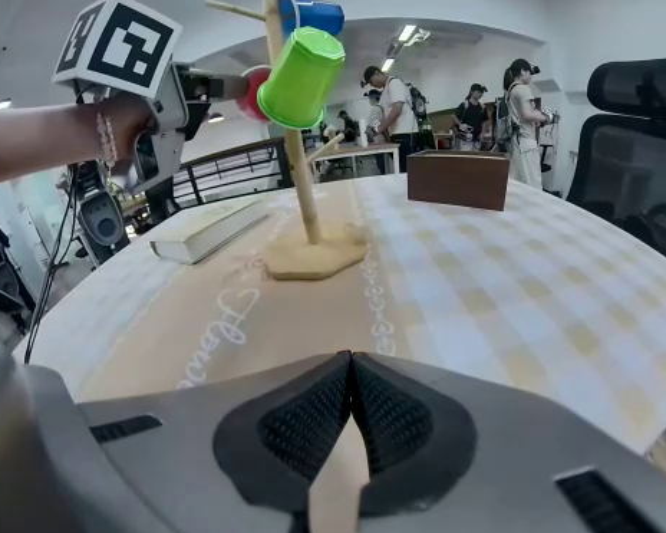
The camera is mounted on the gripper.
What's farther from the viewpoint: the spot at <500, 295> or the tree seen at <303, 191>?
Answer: The tree seen at <303, 191>.
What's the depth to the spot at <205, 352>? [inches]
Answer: 7.5 in.
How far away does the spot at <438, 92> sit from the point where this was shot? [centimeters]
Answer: 343.3 cm.
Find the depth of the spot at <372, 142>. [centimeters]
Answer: 246.0 cm.
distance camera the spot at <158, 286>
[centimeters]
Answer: 30.8 cm.
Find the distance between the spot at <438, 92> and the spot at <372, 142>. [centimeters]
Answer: 286.7 cm.
